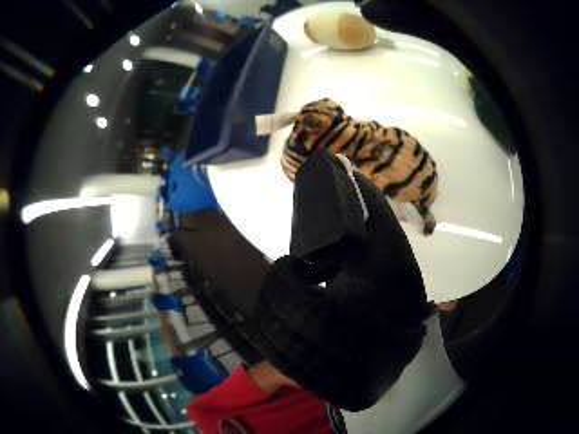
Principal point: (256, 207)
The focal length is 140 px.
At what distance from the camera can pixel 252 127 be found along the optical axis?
0.211m

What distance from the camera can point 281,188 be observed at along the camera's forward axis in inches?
9.44

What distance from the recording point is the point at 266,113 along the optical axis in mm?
223

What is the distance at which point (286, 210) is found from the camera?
0.763 ft

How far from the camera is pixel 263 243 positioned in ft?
0.884
